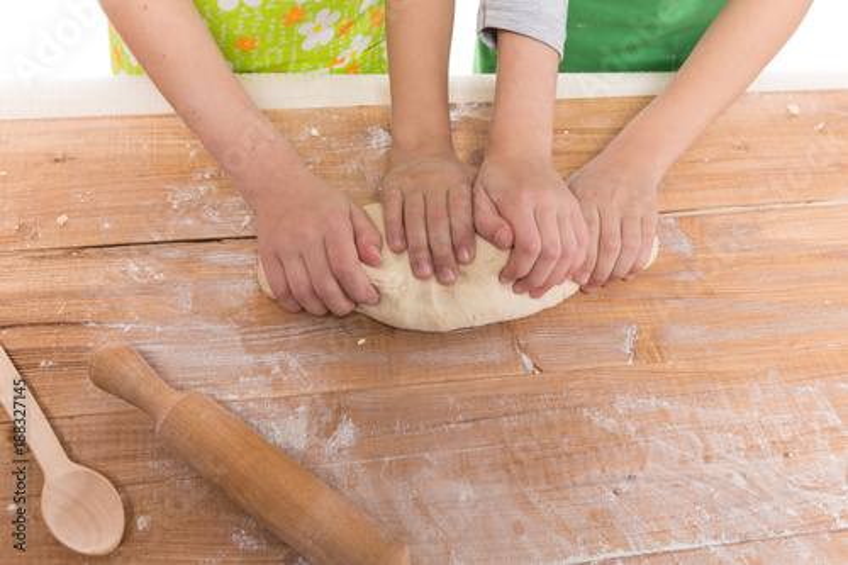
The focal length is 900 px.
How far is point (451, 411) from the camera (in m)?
0.859
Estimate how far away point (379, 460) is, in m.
0.830
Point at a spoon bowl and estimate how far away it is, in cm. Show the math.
Pixel: (83, 511)
Opposite edges: (56, 475), (112, 548)
Span in the image = √((112 − 56)² + (548 − 475)²) = 92 px
Real span ≈ 8.0 cm
Distance from the camera = focal length × real span ÷ span in the image = 900 × 8.0 ÷ 92 = 78.3 cm
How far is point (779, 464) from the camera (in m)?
0.859
